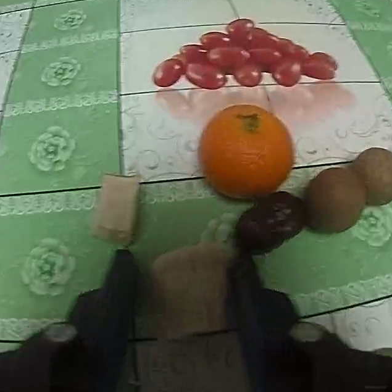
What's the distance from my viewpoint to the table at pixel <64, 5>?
It's 22.1 cm away.
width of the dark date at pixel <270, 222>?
I'd say 1.7 cm.
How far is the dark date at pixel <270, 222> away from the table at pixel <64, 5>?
The distance is about 18.8 cm.
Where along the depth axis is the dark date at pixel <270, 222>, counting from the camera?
The camera is 12.3 cm from the dark date at pixel <270, 222>.
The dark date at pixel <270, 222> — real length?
Roughly 2.8 cm at its longest.
